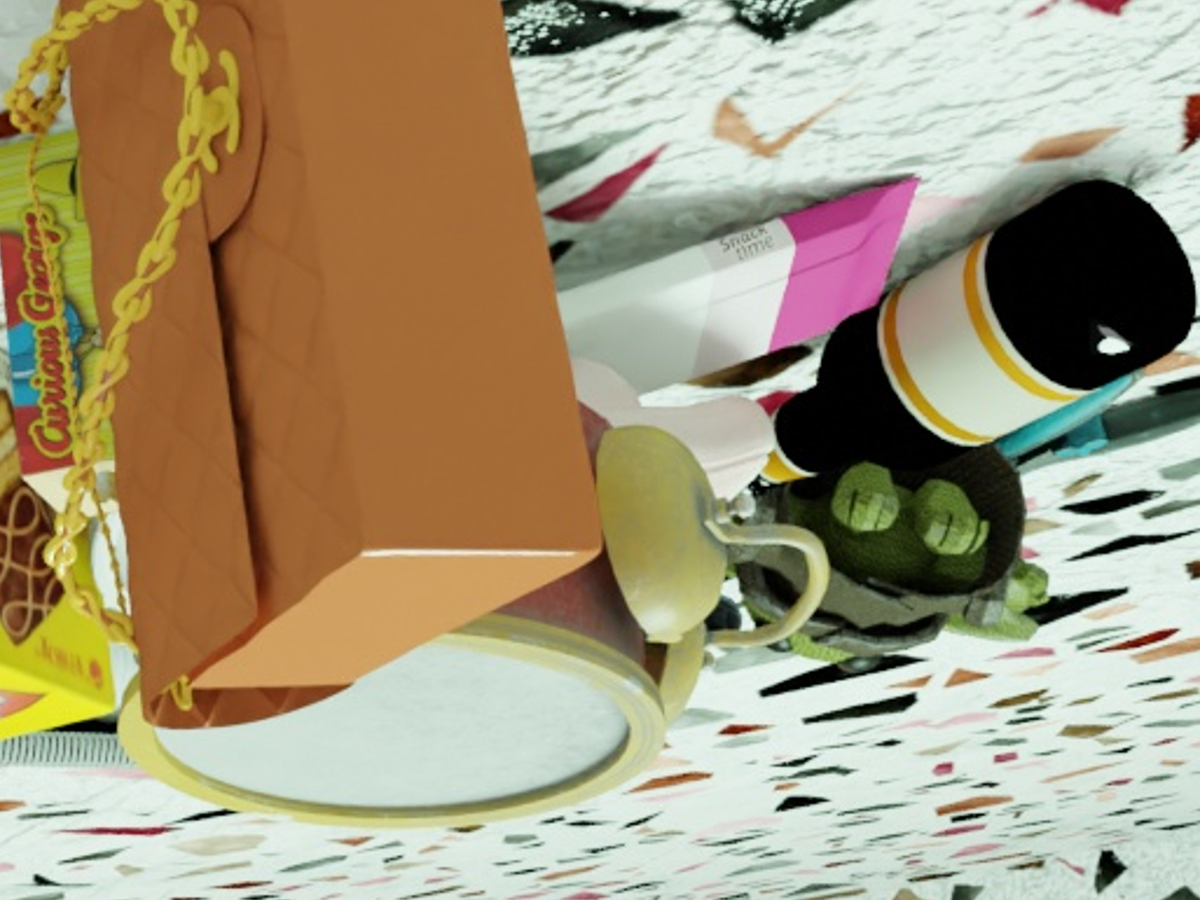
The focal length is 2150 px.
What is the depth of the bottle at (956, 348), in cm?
71.3
